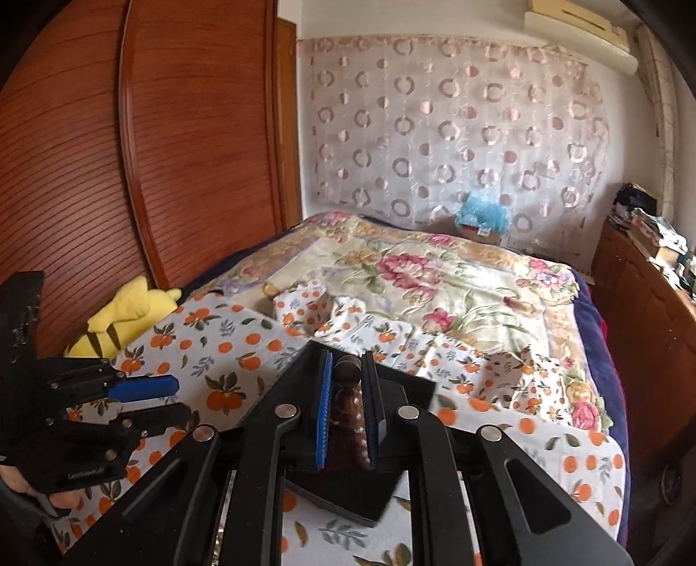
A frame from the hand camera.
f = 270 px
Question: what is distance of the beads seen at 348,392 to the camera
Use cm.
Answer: roughly 11.8cm

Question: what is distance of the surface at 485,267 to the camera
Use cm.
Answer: roughly 104.5cm

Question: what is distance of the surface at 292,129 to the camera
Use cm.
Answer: roughly 186.5cm

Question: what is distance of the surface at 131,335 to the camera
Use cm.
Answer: roughly 49.0cm

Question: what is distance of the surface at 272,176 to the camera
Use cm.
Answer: roughly 117.3cm

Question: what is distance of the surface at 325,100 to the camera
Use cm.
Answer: roughly 170.2cm

